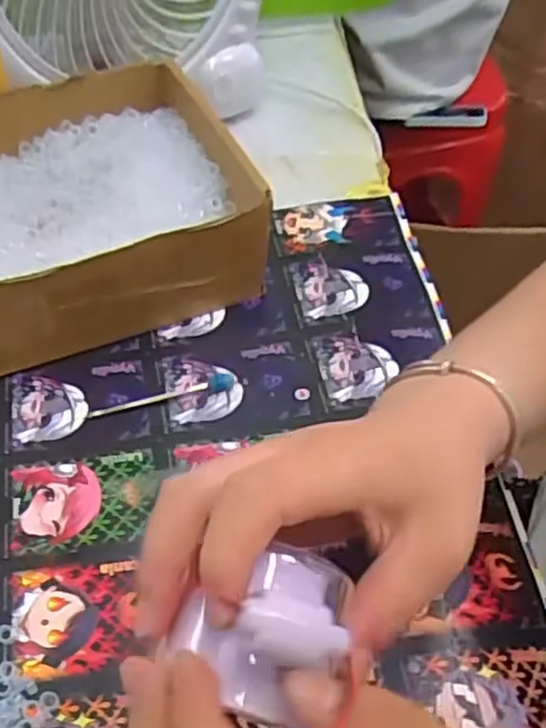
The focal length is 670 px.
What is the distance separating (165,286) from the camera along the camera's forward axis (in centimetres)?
40.6

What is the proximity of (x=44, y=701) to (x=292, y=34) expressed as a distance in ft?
1.902

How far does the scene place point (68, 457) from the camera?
36.0 cm

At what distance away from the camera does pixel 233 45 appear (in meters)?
0.552

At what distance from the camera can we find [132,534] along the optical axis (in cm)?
33.0

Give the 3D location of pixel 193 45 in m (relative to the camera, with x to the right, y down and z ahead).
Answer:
(-0.063, -0.220, 0.537)

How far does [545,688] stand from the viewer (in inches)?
12.24

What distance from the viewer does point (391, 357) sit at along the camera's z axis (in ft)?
1.397

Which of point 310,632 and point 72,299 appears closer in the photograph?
point 310,632

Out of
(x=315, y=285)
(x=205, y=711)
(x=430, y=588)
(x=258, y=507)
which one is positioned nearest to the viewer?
(x=205, y=711)

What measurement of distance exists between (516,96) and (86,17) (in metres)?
1.092

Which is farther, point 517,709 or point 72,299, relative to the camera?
point 72,299

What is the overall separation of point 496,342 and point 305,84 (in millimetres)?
356

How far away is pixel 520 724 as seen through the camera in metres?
0.290

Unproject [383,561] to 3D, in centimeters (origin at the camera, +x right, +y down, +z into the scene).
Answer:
(3.7, 6.9, 22.9)

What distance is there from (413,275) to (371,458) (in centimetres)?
27.3

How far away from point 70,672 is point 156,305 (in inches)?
8.79

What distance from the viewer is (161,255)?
1.271ft

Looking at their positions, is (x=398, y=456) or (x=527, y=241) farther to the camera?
(x=527, y=241)

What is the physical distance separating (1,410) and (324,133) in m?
0.341

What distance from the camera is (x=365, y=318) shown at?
1.464 feet

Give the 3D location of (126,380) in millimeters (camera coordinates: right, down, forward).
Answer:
(-89, 12, 402)

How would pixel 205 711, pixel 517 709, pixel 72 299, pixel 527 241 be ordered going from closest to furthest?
pixel 205 711
pixel 517 709
pixel 72 299
pixel 527 241
